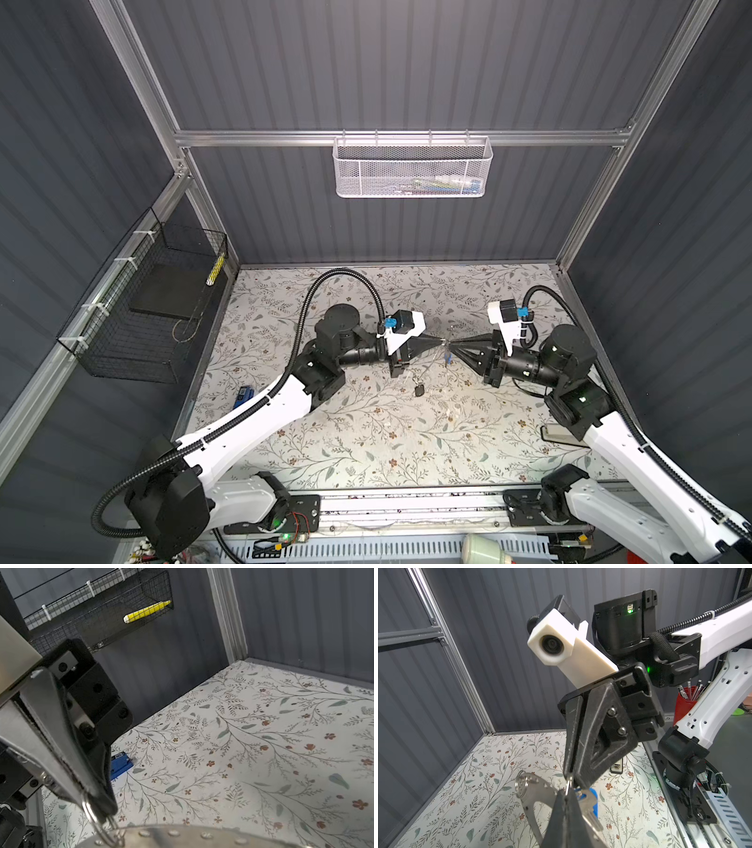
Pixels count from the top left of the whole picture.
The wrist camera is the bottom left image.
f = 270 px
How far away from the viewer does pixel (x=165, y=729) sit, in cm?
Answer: 73.5 centimeters
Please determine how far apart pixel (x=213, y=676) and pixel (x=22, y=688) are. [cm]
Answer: 77.6 centimeters
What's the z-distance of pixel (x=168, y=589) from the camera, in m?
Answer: 0.619 meters
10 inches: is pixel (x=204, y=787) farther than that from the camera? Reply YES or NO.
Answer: YES
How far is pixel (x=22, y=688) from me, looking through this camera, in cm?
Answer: 13.2 centimeters
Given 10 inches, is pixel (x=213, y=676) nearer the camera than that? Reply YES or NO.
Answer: NO
